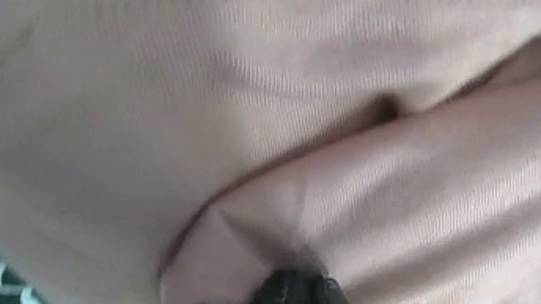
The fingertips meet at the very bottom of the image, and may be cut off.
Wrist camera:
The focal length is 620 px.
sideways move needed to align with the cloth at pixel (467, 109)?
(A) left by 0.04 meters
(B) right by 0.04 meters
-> (B) right by 0.04 meters
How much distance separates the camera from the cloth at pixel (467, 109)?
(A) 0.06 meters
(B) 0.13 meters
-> (B) 0.13 meters
